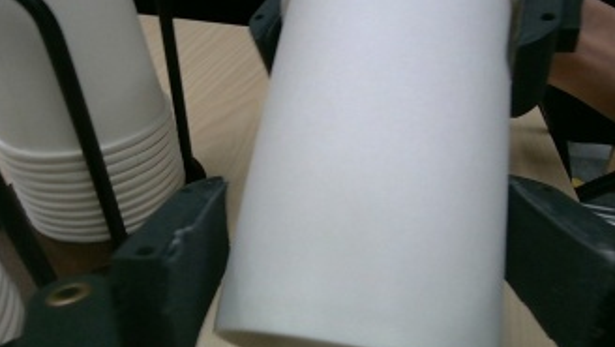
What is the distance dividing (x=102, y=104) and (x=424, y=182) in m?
0.139

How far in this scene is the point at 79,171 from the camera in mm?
170

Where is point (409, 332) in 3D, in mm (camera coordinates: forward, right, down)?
(67, 17, 27)

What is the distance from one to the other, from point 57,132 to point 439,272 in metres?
0.153

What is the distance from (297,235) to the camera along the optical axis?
76 mm

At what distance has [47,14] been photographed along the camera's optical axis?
0.418 feet

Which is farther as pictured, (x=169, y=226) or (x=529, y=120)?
(x=529, y=120)

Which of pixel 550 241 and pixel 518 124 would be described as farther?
pixel 518 124

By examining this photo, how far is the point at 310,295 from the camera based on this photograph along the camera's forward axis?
2.81 inches

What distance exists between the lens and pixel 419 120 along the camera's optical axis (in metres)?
0.079

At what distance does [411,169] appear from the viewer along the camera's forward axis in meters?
0.076

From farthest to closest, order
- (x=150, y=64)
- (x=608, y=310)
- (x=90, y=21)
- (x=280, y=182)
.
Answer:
(x=150, y=64)
(x=90, y=21)
(x=280, y=182)
(x=608, y=310)

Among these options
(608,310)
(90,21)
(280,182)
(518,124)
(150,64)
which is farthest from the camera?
(518,124)

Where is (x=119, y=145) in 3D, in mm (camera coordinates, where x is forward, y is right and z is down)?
(173, -78, -12)

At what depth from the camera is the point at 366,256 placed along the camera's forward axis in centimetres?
7.1

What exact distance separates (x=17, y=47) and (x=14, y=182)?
0.217 feet

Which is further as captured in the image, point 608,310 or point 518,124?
point 518,124

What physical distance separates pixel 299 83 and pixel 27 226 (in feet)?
0.351

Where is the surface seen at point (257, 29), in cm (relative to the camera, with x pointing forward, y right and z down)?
(13.0, -1.6, -4.6)

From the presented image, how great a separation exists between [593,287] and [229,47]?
43.9 cm

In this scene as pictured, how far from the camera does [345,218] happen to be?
7.4 cm

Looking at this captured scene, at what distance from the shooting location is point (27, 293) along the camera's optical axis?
0.554ft

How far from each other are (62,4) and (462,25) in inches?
5.26
